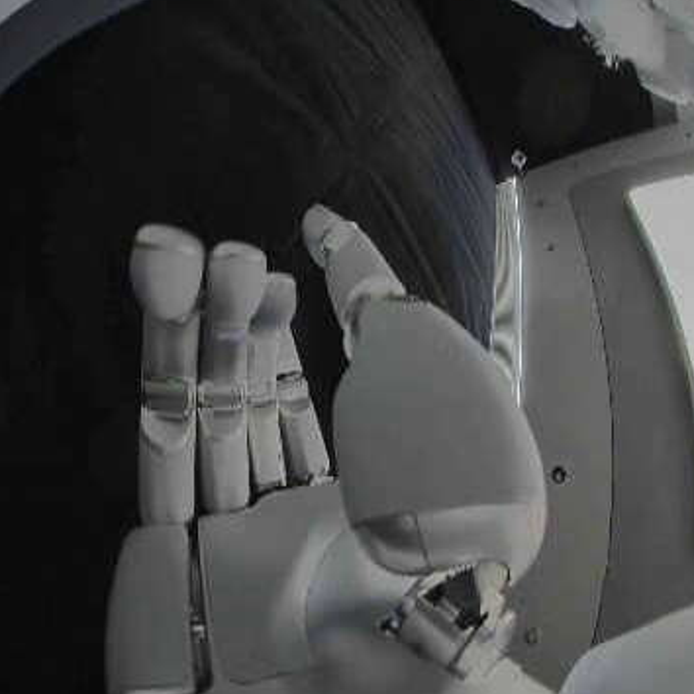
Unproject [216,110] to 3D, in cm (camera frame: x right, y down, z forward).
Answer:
(-26.5, -38.8, 41.4)

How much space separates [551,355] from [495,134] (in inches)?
65.23

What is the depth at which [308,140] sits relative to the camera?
0.602m

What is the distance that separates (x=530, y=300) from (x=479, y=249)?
478mm

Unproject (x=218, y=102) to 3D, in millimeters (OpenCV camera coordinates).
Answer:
(-263, -405, 415)

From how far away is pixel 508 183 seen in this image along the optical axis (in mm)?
2200

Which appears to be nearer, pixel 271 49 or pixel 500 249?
pixel 271 49

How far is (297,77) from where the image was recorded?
55.5cm

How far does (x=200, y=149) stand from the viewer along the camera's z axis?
1.323ft

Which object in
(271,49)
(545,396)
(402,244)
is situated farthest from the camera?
(545,396)

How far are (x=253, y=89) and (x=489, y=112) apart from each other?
2200 mm

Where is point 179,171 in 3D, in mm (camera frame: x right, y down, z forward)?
(-302, -253, 376)

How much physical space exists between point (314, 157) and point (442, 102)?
1189 mm

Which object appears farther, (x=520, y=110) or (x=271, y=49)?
(x=520, y=110)

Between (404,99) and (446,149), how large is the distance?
0.421 metres

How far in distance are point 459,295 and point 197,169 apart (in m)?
1.300

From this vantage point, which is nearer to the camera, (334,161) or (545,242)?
(334,161)

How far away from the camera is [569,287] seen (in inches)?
54.71

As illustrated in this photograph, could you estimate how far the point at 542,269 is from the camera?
5.287 feet

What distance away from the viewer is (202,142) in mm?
404

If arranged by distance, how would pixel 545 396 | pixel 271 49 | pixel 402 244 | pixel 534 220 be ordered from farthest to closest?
pixel 534 220
pixel 545 396
pixel 402 244
pixel 271 49

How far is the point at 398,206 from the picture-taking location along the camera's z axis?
910 mm

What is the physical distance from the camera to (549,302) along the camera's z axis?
1.480 m
